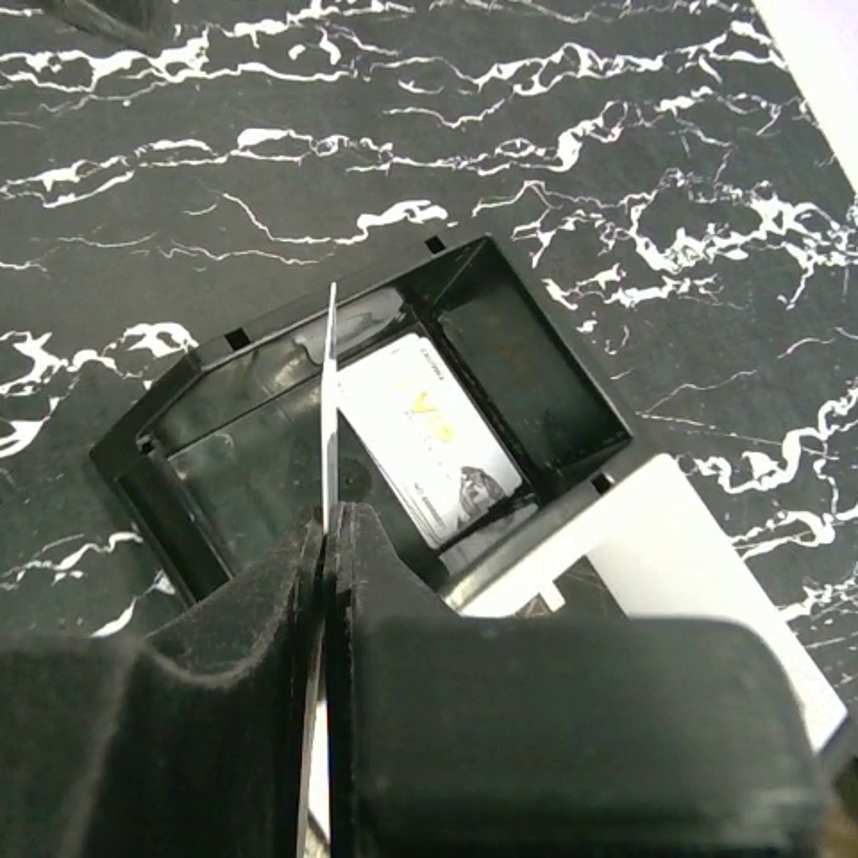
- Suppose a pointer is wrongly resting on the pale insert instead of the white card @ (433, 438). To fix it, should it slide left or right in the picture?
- left
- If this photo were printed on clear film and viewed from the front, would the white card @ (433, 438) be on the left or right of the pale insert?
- left
